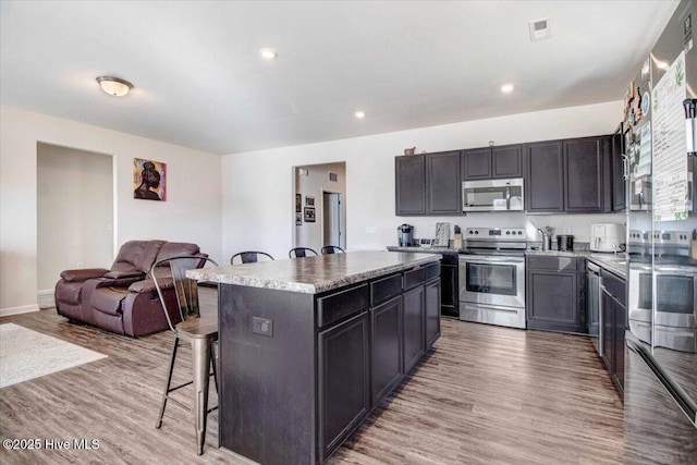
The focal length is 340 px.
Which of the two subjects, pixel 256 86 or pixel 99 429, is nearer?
pixel 99 429

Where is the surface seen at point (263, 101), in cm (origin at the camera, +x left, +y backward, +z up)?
(107, -423, 163)

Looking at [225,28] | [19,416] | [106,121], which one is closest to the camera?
[19,416]

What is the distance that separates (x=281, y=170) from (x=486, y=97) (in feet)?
13.2

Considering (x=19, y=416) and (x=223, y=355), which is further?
(x=19, y=416)

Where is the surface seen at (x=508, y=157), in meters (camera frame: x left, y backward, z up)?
(-2.05, -4.35, 0.96)

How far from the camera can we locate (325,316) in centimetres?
159

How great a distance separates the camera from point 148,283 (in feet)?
12.7

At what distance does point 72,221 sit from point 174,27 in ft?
18.4

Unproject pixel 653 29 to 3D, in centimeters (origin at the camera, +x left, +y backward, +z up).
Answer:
(-239, -265, 159)

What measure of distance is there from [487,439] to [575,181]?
3.32 meters

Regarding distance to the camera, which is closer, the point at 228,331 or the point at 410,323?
the point at 228,331

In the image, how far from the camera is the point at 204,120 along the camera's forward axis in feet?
16.4

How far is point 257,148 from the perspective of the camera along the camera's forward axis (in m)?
6.83

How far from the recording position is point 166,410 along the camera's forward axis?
2.26 metres

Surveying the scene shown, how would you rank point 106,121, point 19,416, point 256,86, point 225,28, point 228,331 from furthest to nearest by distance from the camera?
point 106,121 → point 256,86 → point 225,28 → point 19,416 → point 228,331

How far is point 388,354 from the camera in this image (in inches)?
89.1

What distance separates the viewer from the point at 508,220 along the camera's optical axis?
4.68 metres

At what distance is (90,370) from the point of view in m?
2.85

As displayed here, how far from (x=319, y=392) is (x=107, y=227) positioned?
7.21 m

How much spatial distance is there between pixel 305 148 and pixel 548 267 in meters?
4.52

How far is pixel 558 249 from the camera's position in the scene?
4.27m

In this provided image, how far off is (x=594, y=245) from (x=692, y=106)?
366cm
